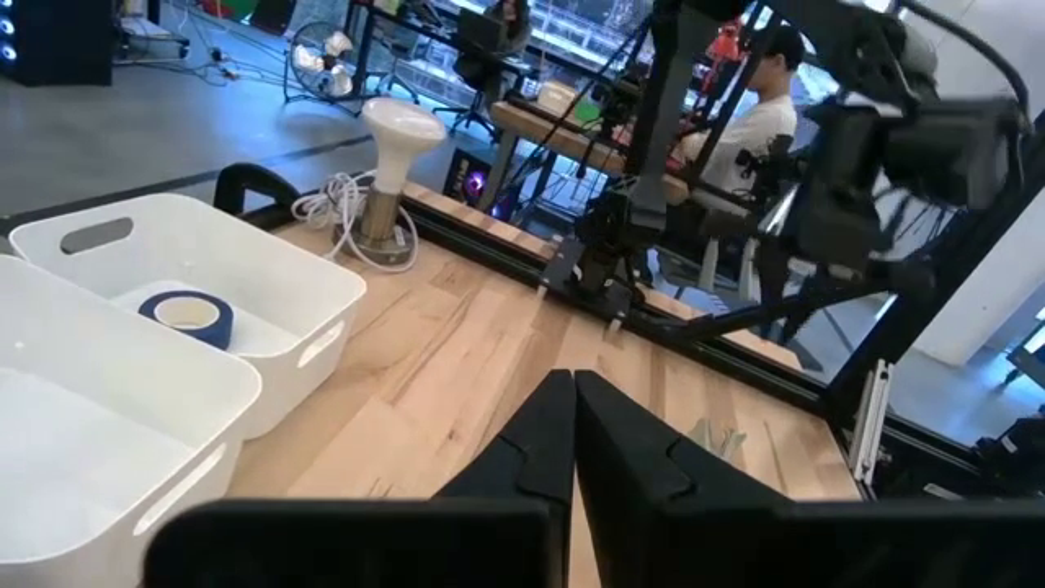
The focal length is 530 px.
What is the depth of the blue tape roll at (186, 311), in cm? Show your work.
Real size ≈ 6.3 cm
Opposite edges: (153, 295), (231, 329)
Size in pixels = √((231 - 153)² + (329 - 295)²) = 85 px
Distance from the camera = focal length · real size / size in pixels = 530 · 6.3 / 85 = 39.3 cm
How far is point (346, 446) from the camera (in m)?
0.384
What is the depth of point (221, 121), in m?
3.013
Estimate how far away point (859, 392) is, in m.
0.665
